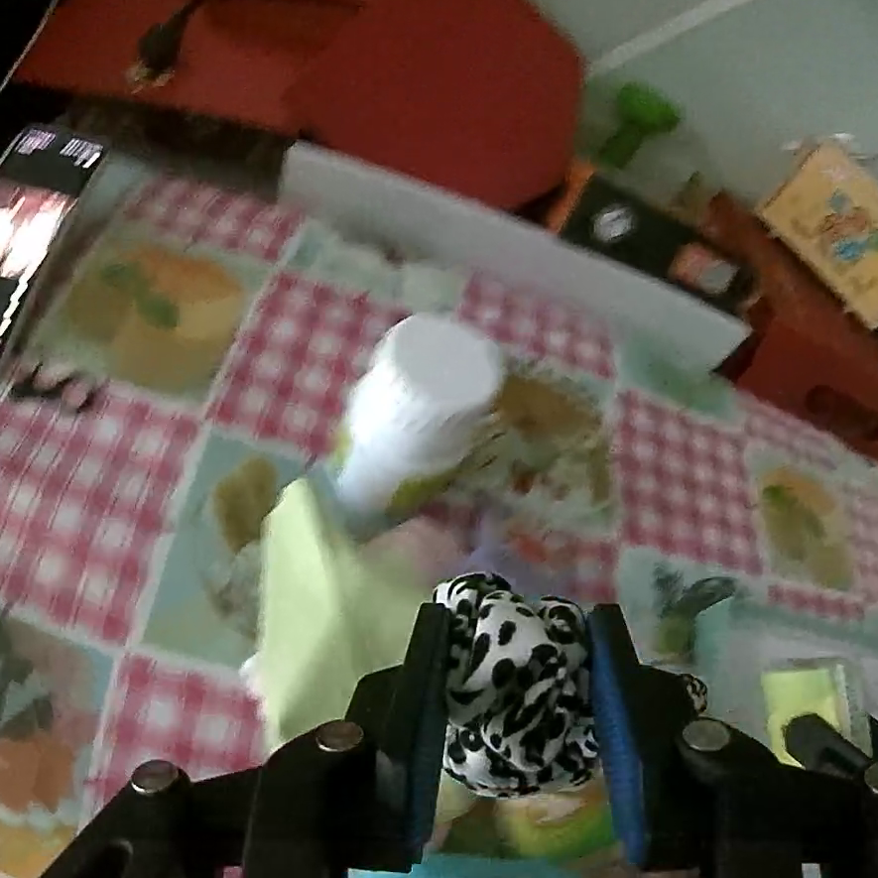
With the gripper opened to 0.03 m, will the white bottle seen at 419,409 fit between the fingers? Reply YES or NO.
NO.
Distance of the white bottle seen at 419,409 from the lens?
22.9 cm.
